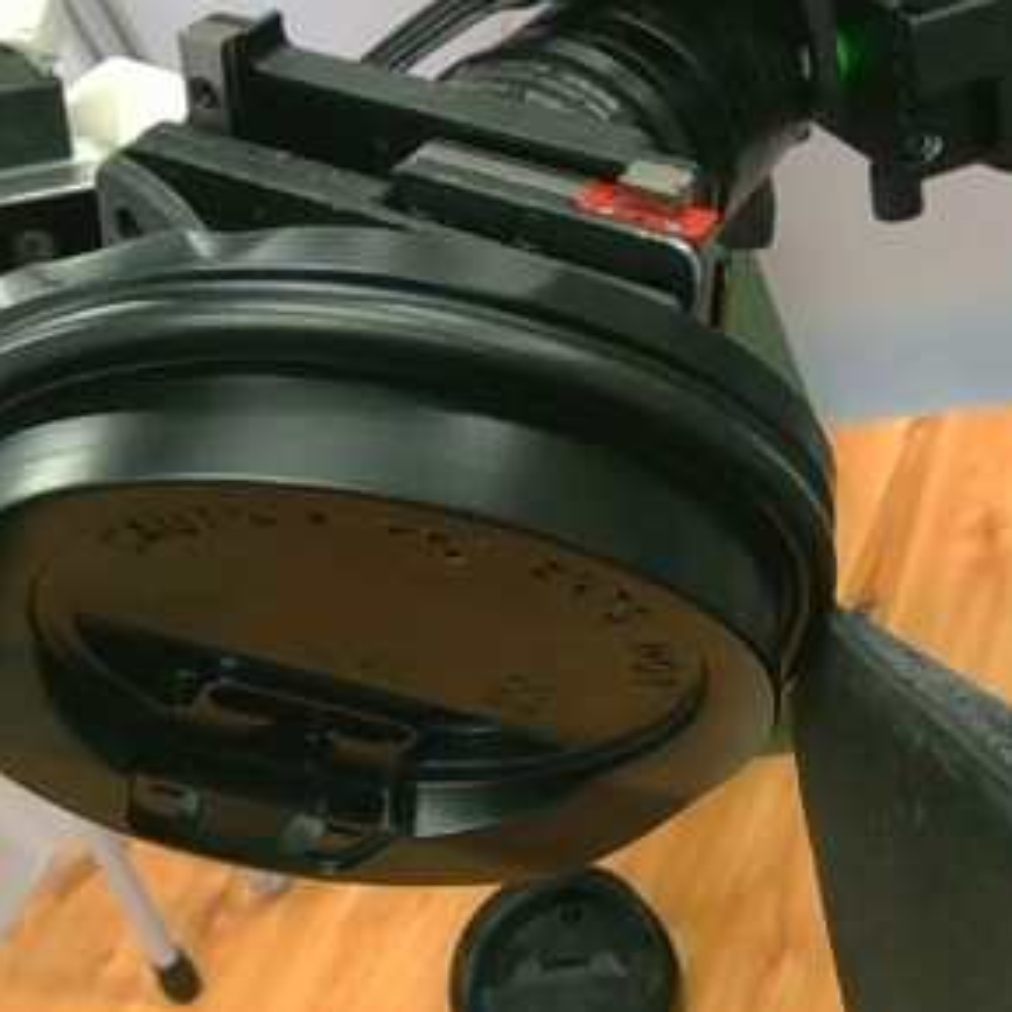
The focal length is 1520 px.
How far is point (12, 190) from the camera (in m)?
0.281
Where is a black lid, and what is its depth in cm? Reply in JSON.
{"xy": [562, 954], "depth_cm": 62.4}
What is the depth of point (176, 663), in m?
0.139
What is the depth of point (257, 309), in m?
0.113
